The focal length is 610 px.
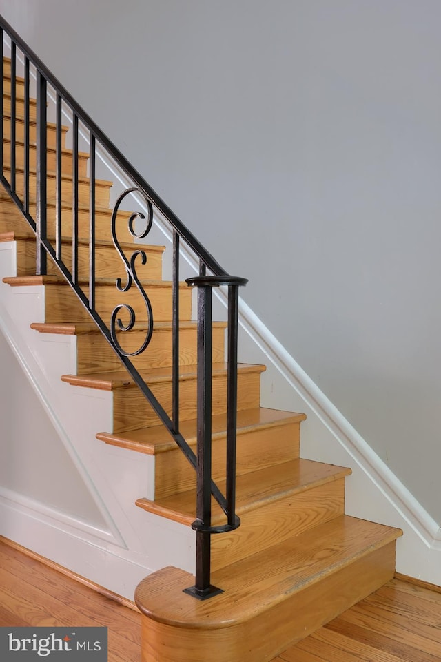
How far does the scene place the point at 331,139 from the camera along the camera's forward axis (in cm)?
247

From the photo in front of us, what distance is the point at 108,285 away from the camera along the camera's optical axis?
2.54m

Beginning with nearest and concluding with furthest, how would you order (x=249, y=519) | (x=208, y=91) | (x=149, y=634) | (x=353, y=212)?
(x=149, y=634)
(x=249, y=519)
(x=353, y=212)
(x=208, y=91)

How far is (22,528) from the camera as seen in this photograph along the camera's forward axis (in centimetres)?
248

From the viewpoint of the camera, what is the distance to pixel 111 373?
89.8 inches

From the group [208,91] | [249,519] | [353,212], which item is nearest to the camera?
[249,519]

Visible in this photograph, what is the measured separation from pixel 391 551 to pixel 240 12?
2421mm

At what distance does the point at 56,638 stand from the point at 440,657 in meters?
1.10

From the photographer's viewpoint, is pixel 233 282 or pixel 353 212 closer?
pixel 233 282

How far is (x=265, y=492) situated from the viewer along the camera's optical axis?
203 centimetres

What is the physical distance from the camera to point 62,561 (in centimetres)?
227

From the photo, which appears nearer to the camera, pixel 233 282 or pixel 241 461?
pixel 233 282

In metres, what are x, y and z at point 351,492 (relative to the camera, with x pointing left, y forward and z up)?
(-0.51, 2.36, -0.63)

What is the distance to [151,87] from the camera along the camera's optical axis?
328 cm

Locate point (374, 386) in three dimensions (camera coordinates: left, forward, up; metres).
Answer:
(-0.60, 2.36, -0.22)

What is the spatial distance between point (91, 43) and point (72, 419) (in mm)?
2543

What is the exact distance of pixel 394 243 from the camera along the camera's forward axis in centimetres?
229

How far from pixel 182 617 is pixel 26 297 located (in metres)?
1.33

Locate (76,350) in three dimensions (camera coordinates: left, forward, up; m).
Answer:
(0.51, 2.17, -0.07)

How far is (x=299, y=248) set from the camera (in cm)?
260

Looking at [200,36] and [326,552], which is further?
[200,36]

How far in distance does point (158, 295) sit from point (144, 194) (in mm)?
911

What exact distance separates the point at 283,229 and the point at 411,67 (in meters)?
0.80
